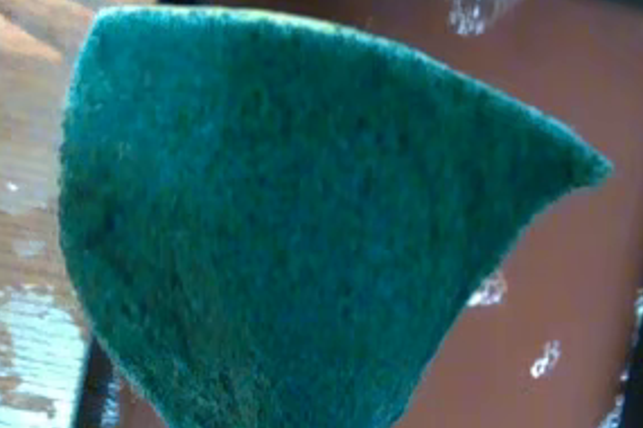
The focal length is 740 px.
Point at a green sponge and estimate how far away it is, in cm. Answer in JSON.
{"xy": [307, 181], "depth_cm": 8.6}
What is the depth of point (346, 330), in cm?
8.4
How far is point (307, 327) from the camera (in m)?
0.08
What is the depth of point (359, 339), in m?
0.08
